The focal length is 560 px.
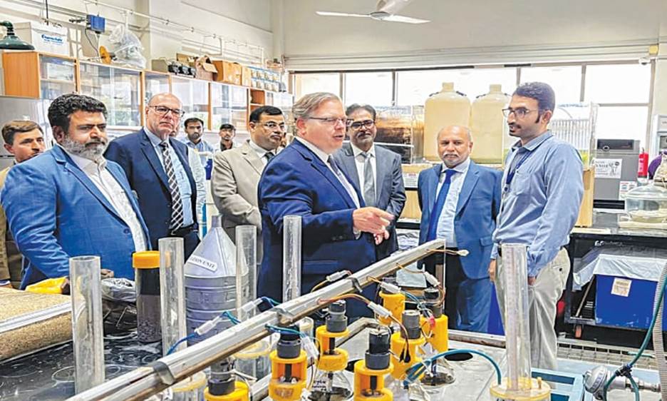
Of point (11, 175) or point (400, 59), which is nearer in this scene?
point (11, 175)

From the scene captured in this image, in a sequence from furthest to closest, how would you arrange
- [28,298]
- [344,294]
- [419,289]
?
[419,289], [28,298], [344,294]

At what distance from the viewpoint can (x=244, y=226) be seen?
3.80 feet

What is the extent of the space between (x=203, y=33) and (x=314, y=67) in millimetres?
1924

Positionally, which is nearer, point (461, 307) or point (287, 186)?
point (287, 186)

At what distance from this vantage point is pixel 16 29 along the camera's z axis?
4.90 m

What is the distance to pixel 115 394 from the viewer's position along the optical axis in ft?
2.02

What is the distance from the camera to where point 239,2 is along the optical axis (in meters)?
8.37

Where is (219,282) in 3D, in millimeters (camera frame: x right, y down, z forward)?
(-238, 170, 1170)

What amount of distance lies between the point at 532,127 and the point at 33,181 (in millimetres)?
2015

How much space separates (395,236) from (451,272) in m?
0.34

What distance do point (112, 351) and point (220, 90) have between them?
253 inches

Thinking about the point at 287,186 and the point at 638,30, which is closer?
the point at 287,186

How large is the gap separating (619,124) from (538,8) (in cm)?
192

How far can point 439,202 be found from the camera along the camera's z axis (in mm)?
2887

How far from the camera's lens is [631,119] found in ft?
24.8

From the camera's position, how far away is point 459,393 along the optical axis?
3.56ft

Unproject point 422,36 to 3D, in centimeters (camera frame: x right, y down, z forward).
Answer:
(130, -238, 817)

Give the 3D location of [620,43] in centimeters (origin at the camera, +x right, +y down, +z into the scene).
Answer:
(371, -202, 728)

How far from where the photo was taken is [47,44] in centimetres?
500

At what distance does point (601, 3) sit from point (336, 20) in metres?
3.67

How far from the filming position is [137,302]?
48.5 inches

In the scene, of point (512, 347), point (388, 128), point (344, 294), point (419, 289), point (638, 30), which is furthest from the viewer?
point (638, 30)
